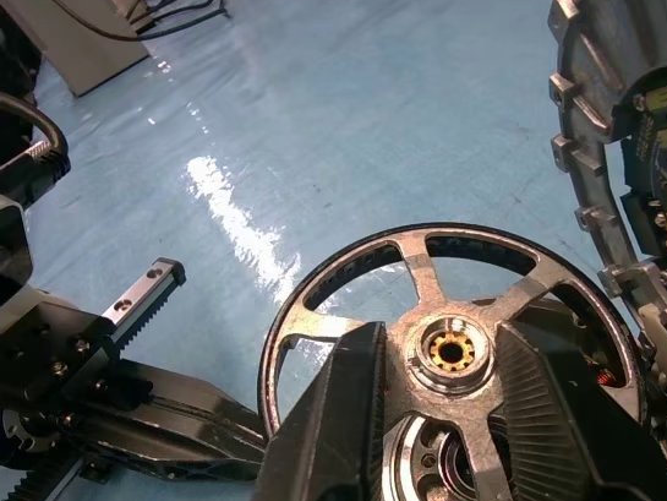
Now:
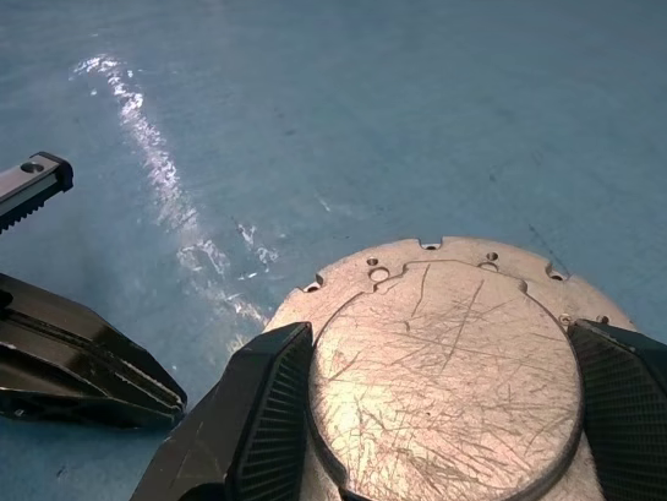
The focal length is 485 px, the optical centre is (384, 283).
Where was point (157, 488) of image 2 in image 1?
on the gripper
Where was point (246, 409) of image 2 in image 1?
on the gripper
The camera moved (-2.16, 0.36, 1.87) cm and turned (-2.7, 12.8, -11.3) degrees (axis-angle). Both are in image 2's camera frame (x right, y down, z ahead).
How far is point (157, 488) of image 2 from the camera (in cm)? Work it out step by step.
Match in image 1: it moves with the camera, so can't triangulate
Depth ≈ 6.0 cm
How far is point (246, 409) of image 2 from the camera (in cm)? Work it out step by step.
Match in image 1: it moves with the camera, so can't triangulate
Depth ≈ 7.2 cm
